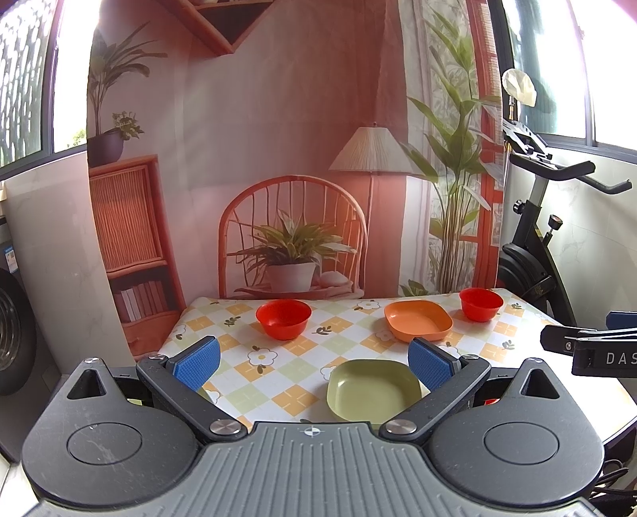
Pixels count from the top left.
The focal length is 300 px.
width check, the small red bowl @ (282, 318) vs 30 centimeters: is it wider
no
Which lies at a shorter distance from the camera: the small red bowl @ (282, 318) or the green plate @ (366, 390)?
the green plate
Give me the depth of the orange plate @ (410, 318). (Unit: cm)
around 67.0 centimeters
